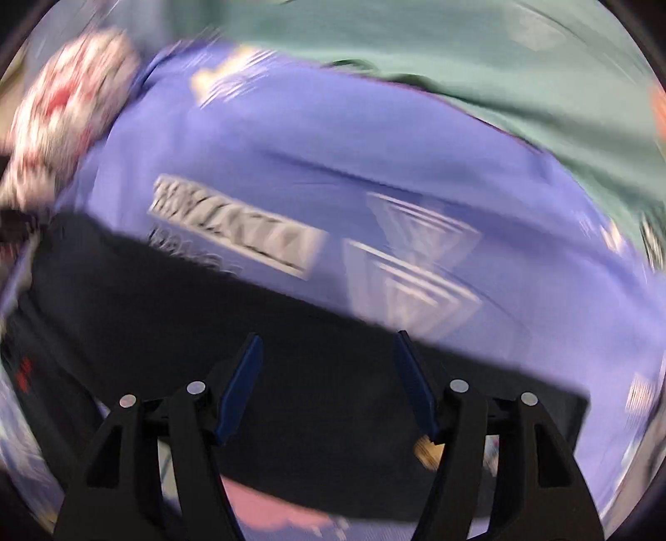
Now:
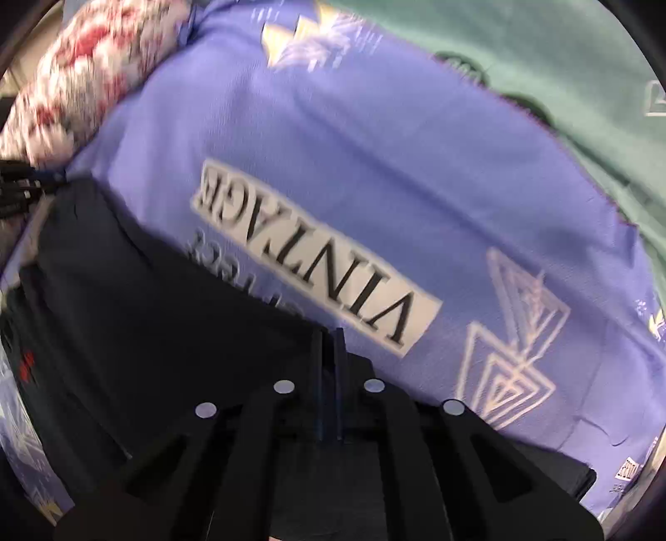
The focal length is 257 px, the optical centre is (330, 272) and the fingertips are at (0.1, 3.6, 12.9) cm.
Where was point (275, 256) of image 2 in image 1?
[203, 225]
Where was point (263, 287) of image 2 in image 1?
[197, 249]
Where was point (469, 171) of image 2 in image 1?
[351, 140]
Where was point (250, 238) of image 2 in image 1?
[187, 218]
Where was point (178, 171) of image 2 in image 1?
[139, 188]
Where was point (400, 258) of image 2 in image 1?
[291, 209]
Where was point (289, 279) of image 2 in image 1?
[213, 238]
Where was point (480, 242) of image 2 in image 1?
[360, 187]
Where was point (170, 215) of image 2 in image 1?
[135, 219]
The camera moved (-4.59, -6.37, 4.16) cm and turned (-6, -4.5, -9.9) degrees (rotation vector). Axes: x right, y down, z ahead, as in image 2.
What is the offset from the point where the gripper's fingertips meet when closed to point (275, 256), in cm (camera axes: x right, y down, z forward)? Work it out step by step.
In image 1: (203, 225)
Lens distortion: too large to triangulate
Depth by eye ≈ 15.0 cm
Right of the camera = (x - centre x) × depth / focal length = (275 - 330) × 15.0 / 257 = -3.2 cm
Down from the camera = (y - centre y) × depth / focal length = (256 - 272) × 15.0 / 257 = -0.9 cm
Offset = (right, down, depth) - fingertips = (-3.2, -0.9, 15.0) - (0.1, 3.6, 12.9) = (-3.3, -4.5, 2.1) cm
Between the fingers? no
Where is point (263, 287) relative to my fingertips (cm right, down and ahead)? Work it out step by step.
In image 1: (197, 249)
Lens distortion: noticeable, but triangulation still works here
With the camera's turn undone = (197, 249) rotated by (6, 4.5, 9.9) degrees = (227, 202)
Disparity in y = 202 - 287 = -85 px
Pixels from centre = 202 - 272 = -70 px
Depth = (focal length × move down - pixels from centre × move ahead) / disparity = (257 × (-6.37) - (-70) × 4.16) / (-85) = (-1637.09 - (-291.2)) / (-85) = -1345.89 / (-85) = 15.8 cm
Right of the camera = (x - centre x) × depth / focal length = (263 - 330) × 15.8 / 257 = -4.1 cm
Down from the camera = (y - centre y) × depth / focal length = (287 - 272) × 15.8 / 257 = 0.9 cm
Offset = (right, down, depth) - fingertips = (-4.1, 0.9, 15.8) - (0.1, 3.6, 12.9) = (-4.2, -2.7, 2.9) cm
Between the fingers? no
